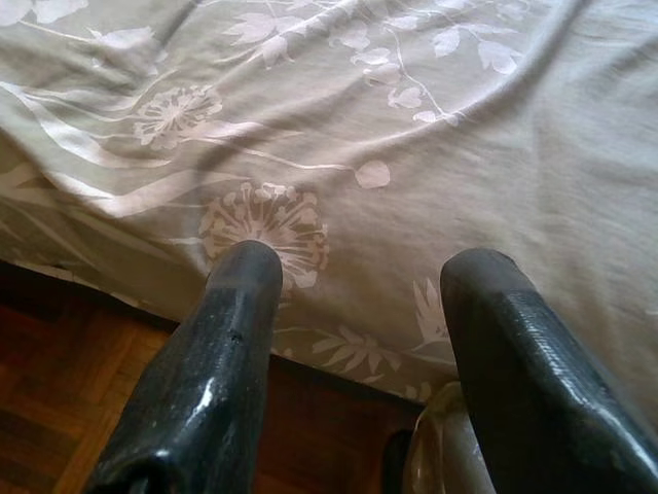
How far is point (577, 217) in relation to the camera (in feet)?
0.893

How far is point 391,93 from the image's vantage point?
301mm

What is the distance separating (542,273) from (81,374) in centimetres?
66.1

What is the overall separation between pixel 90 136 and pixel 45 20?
0.101 meters

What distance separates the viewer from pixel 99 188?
0.887 ft

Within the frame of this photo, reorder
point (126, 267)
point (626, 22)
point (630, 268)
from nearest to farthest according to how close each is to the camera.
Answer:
point (630, 268), point (126, 267), point (626, 22)

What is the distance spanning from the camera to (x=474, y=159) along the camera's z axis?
285 mm

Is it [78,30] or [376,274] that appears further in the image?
[78,30]

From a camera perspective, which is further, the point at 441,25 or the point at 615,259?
the point at 441,25

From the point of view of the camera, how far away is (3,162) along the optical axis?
0.270 meters

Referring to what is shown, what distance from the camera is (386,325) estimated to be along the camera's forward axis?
0.908 ft

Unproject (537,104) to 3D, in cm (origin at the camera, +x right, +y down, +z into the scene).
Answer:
(15.4, -10.6, 30.6)

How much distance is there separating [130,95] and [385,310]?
0.232 m

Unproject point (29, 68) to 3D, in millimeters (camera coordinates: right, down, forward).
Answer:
(-206, -122, 283)

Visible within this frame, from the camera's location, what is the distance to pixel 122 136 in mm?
281

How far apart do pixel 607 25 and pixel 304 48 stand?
256mm

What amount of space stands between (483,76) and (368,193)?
0.448ft

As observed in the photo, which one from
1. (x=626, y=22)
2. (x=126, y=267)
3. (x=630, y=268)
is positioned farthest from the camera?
(x=626, y=22)

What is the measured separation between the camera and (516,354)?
0.064 meters

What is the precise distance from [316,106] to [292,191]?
0.224 ft

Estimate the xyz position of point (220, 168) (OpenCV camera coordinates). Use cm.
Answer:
(-7.3, -5.2, 27.4)

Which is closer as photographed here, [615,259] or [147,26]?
[615,259]

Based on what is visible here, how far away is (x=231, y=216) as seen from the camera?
27.2 cm
